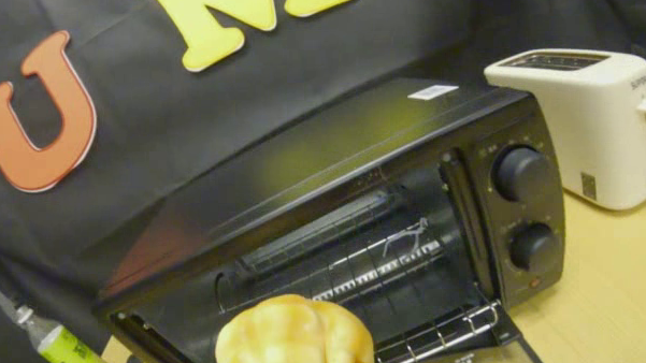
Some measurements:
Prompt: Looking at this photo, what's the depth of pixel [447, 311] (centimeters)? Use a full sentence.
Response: The distance from the camera to pixel [447, 311] is 24.6 centimeters.

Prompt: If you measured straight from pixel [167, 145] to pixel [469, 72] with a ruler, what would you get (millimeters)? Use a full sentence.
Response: Going straight from pixel [167, 145] to pixel [469, 72] covers 563 millimeters.

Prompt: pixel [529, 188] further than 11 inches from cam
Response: no

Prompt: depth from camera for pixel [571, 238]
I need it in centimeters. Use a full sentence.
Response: In camera coordinates, pixel [571, 238] has a depth of 29.3 centimeters.

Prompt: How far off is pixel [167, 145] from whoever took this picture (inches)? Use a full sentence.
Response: From where the picture was taken, pixel [167, 145] is about 22.1 inches away.

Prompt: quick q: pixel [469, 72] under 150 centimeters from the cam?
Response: yes

